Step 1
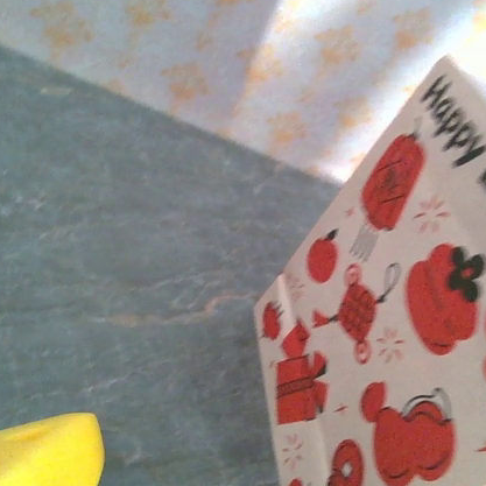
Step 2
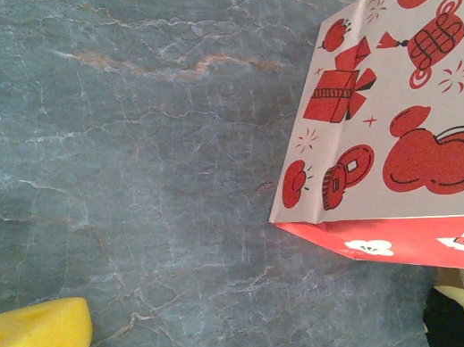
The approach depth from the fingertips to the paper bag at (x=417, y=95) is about 6in.
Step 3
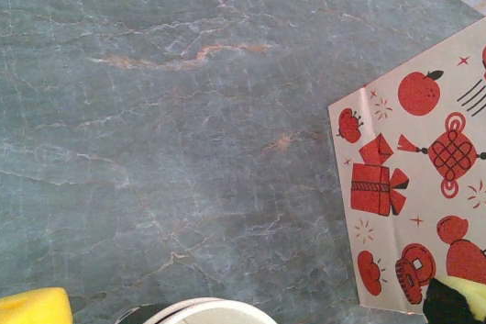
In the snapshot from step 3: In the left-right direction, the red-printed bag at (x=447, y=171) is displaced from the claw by 6in right.
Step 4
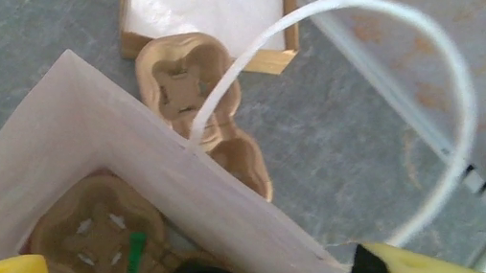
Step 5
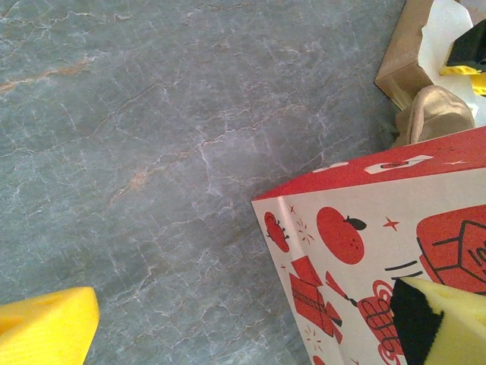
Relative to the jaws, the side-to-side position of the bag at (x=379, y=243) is 3in right.
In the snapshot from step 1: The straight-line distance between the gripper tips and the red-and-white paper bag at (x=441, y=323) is 6in.
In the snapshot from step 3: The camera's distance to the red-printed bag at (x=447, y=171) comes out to 11in.
